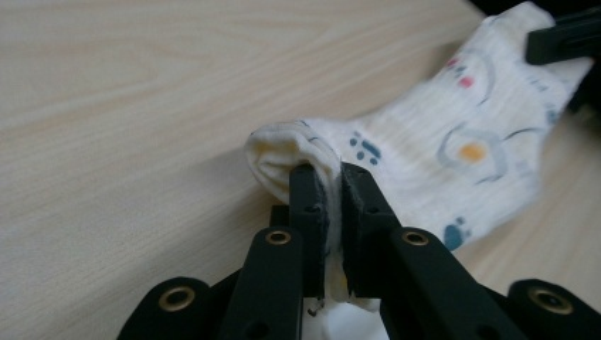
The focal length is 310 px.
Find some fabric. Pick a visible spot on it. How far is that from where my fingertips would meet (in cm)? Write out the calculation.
Where the fingertips would meet: at (326, 190), depth ≈ 11.4 cm
Fabric: at (447, 145), depth ≈ 17.1 cm
Forward = object depth - fingertip depth = 17.1 - 11.4 = 5.7 cm
Right of the fingertips ≈ 7.2 cm
Down from the fingertips ≈ -2.1 cm
Total distance = sqrt(forward^2 + right^2 + down^2) = sqrt(5.7^2 + 7.2^2 + (-2.1)^2) = 9.4 cm
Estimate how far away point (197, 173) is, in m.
0.13
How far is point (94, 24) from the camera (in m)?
0.15
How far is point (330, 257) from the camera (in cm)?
9.7
